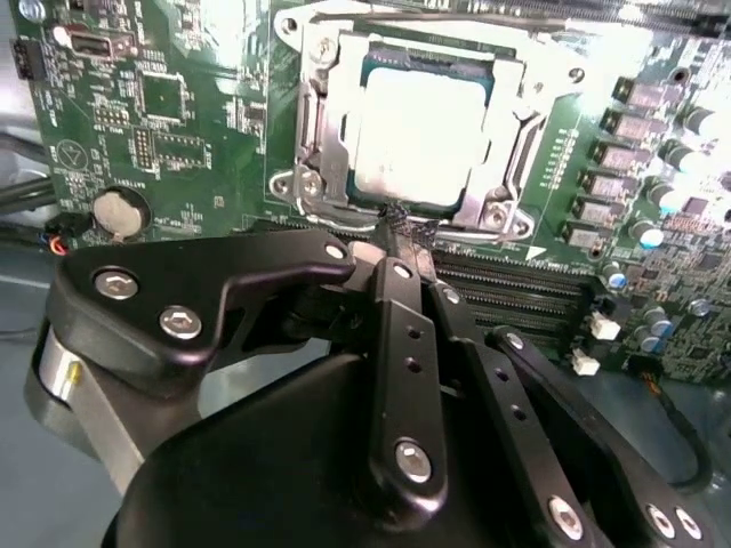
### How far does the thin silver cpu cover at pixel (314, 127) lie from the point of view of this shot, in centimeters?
15.7 cm from the camera.

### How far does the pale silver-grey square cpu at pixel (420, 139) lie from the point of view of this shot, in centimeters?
15.4 cm from the camera.

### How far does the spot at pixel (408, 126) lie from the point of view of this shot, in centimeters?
15.2 cm from the camera.

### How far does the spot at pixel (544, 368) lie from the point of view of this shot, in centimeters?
11.1 cm from the camera.

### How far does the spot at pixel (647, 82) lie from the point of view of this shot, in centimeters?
14.2 cm from the camera.

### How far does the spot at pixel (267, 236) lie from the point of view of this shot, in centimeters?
10.4 cm from the camera.

